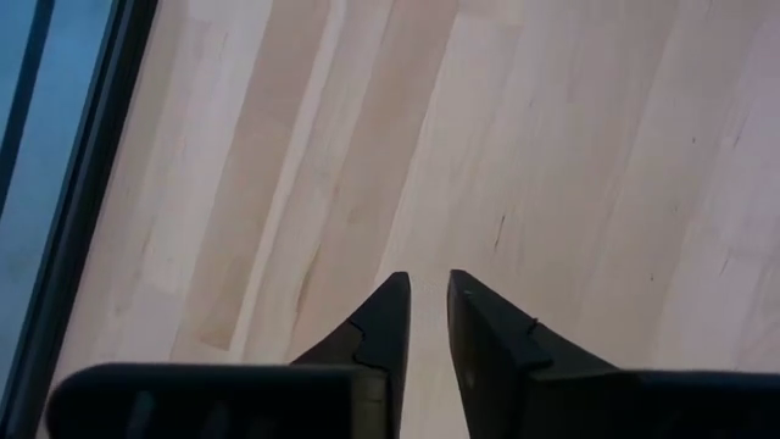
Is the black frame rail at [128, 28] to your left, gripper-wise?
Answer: yes
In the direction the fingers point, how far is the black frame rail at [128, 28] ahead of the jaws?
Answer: 24 cm
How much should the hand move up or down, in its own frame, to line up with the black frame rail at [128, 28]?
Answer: 9 cm up
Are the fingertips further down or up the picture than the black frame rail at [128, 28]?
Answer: down
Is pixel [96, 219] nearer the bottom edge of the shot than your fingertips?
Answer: no
